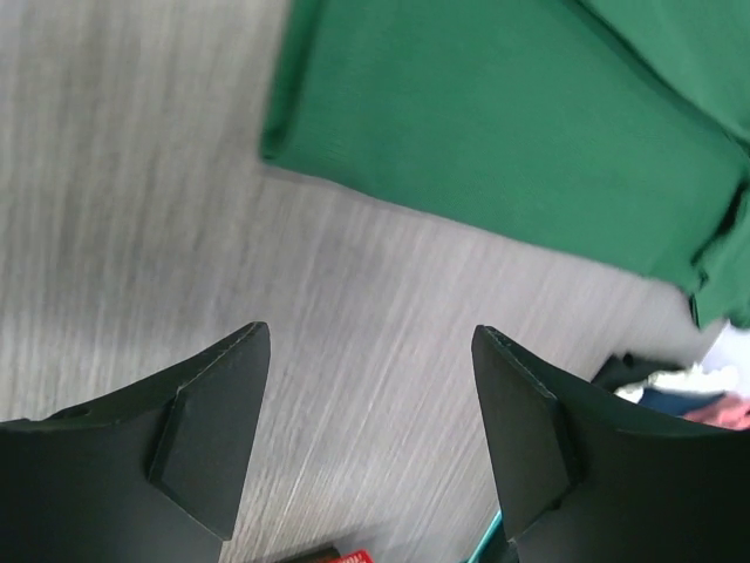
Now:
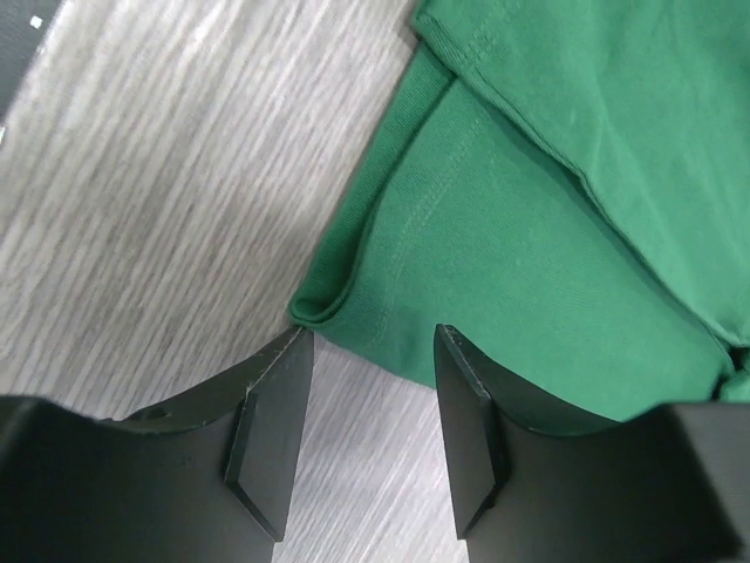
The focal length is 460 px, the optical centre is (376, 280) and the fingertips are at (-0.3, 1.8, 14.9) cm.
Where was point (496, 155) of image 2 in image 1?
out of view
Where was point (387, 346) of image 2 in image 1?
[362, 170]
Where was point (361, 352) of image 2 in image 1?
[337, 178]
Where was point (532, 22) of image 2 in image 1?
out of view
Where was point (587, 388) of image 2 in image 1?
[589, 204]
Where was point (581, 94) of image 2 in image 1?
out of view
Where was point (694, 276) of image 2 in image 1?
[705, 71]
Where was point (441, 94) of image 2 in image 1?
out of view
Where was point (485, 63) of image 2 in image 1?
out of view
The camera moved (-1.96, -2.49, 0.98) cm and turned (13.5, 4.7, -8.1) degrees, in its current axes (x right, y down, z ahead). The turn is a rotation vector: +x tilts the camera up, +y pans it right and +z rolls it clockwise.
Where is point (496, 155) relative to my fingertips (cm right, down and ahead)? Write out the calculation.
Match in image 1: out of view, so can't triangulate
Depth ≈ 16.3 cm
Right of the camera = (x - centre x) * depth / focal length = (496 - 376) * 16.3 / 460 = 4.3 cm
Down from the camera = (y - centre y) * depth / focal length = (155 - 280) * 16.3 / 460 = -4.4 cm
Offset = (right, down, depth) - fingertips = (4.3, -4.4, 16.3) - (-0.3, 1.8, 14.9) = (4.6, -6.2, 1.4) cm
Is that point where the fingertips would close? no
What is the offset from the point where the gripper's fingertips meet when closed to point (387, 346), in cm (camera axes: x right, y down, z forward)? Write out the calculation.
Match in image 1: (362, 170)
Lens distortion: small
Without the rotation = (362, 170) rotated by (-13.5, -4.7, 8.1) degrees = (333, 276)
Parallax in y = 276 - 346 = -70 px
Pixels from centre = 276 - 280 = -4 px
Depth = (focal length * move down - pixels from centre * move ahead) / parallax = (460 * (-2.49) - (-4) * 0.98) / (-70) = (-1145.4 - (-3.92)) / (-70) = -1141.48 / (-70) = 16.3 cm
Right of the camera = (x - centre x) * depth / focal length = (387 - 376) * 16.3 / 460 = 0.4 cm
Down from the camera = (y - centre y) * depth / focal length = (346 - 280) * 16.3 / 460 = 2.3 cm
Offset = (right, down, depth) - fingertips = (0.4, 2.3, 16.3) - (-0.3, 1.8, 14.9) = (0.7, 0.5, 1.4) cm
Is that point where the fingertips would close? maybe
